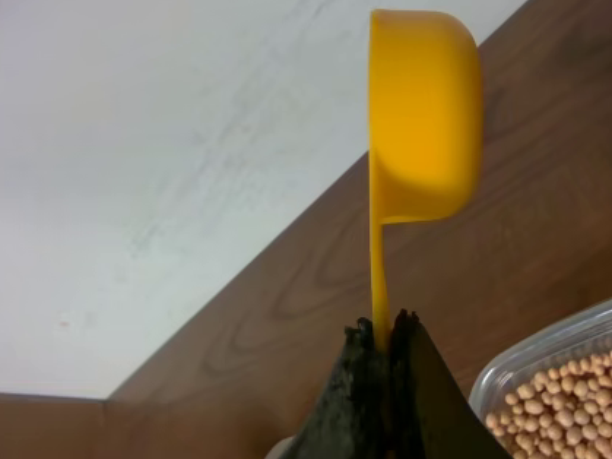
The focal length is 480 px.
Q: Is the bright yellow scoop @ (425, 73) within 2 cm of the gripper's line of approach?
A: no
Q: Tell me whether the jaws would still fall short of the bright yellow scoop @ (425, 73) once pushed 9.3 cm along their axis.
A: no
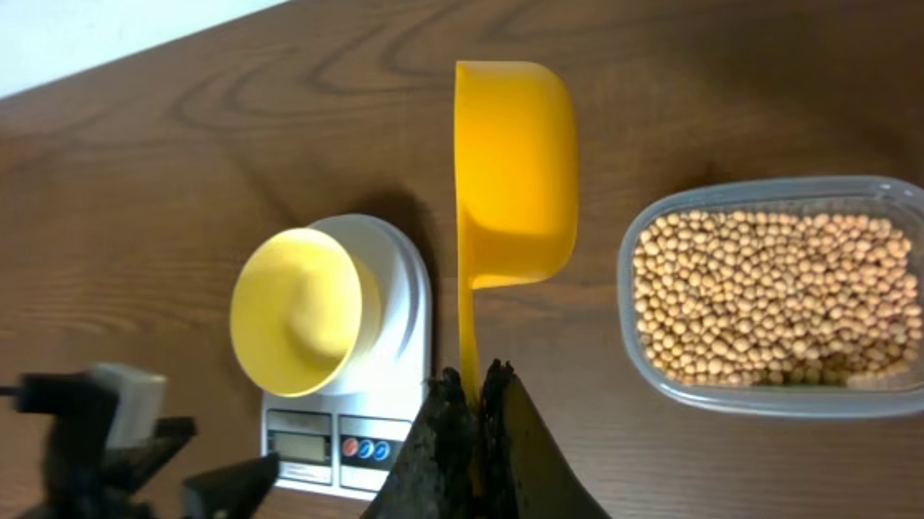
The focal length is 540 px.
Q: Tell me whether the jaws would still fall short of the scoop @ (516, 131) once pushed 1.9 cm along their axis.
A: yes
